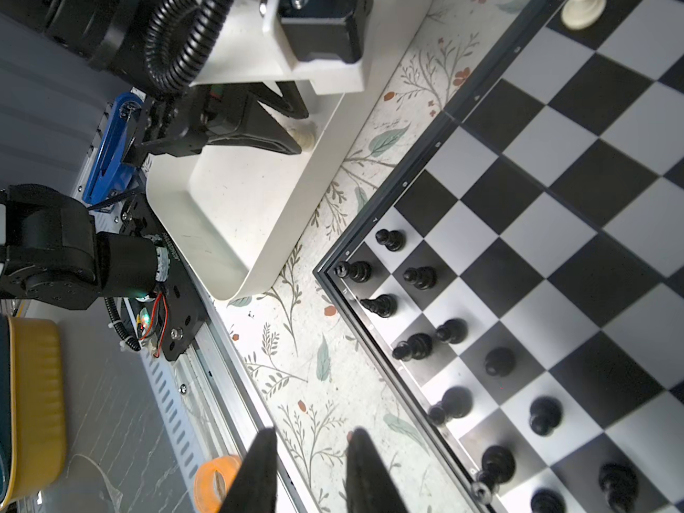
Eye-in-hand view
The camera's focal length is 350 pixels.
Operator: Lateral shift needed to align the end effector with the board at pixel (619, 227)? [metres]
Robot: 0.131 metres right
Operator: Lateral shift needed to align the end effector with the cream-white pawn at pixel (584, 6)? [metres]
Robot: 0.125 metres right
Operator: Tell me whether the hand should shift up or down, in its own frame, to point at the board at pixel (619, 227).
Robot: Up
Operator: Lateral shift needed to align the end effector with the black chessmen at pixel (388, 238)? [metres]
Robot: 0.045 metres right
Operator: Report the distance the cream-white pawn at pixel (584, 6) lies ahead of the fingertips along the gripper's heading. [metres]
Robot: 0.125 metres
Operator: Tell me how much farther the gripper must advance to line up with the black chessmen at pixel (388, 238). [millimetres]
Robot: 119 millimetres
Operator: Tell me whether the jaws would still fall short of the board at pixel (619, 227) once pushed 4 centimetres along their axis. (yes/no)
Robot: Yes
